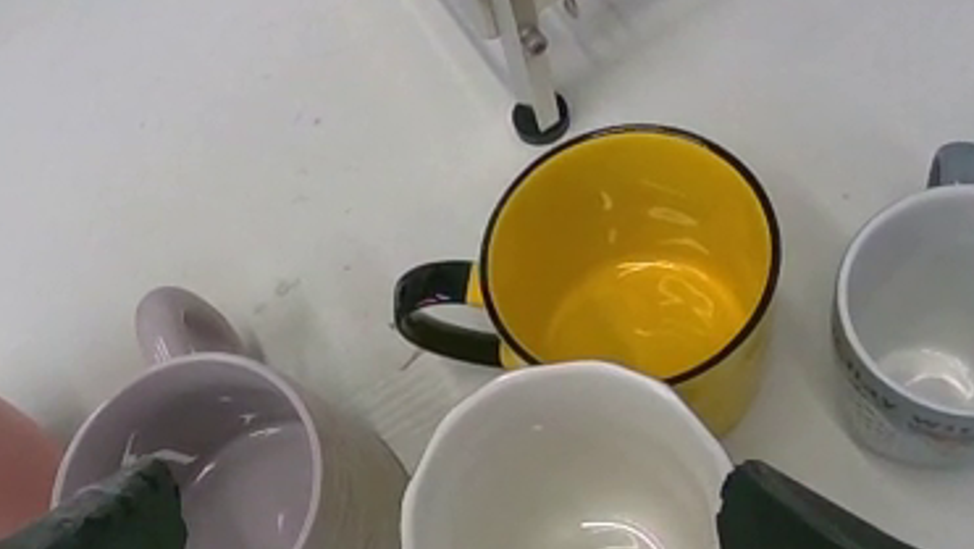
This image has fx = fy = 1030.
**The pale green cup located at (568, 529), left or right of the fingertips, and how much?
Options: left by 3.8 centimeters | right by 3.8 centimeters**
right by 3.8 centimeters

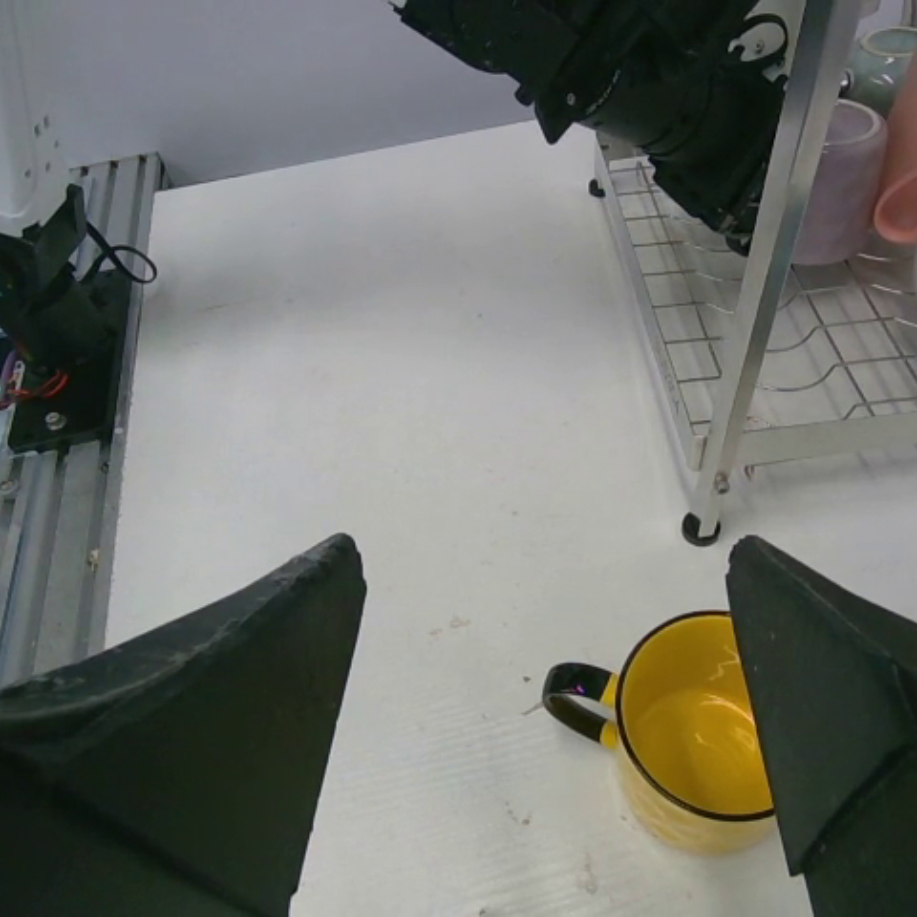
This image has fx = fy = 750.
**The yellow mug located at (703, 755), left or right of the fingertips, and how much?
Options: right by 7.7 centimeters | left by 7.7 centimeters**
right by 7.7 centimeters

